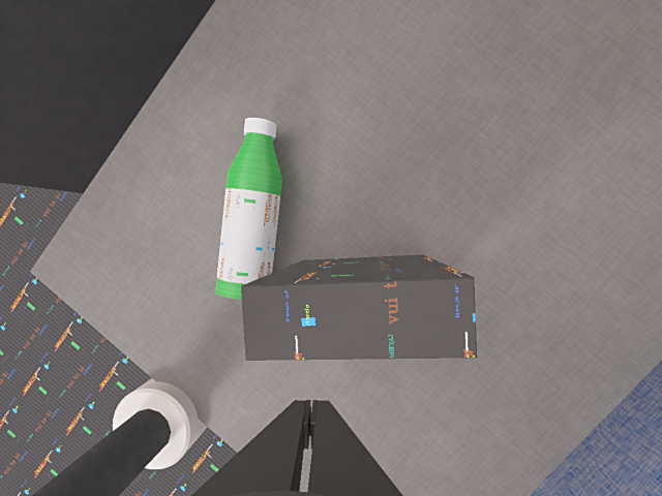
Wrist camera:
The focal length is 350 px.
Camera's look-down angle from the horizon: 83°
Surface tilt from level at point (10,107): 90°
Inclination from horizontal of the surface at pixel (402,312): 0°
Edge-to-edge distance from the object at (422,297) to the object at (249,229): 1.0 inches
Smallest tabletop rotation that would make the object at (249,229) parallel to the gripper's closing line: 83°
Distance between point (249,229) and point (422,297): 7.4 inches
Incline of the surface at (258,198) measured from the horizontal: 30°
